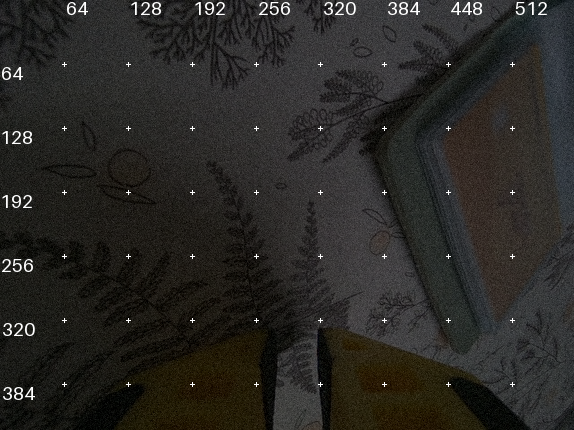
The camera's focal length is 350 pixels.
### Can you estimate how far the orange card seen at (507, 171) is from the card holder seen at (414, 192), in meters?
0.04 metres

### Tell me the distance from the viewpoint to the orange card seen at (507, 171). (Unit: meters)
0.11 metres

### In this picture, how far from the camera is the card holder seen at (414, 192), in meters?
0.09 metres

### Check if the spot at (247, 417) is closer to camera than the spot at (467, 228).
yes

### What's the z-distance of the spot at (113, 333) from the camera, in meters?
0.07 metres

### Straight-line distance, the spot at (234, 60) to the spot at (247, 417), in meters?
0.07 metres

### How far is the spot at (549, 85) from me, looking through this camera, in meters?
0.13 metres

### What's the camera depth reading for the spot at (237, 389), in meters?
0.06 metres

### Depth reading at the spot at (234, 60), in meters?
0.07 metres

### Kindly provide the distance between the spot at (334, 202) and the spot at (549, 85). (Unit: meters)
0.10 metres

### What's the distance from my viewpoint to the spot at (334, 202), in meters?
0.09 metres

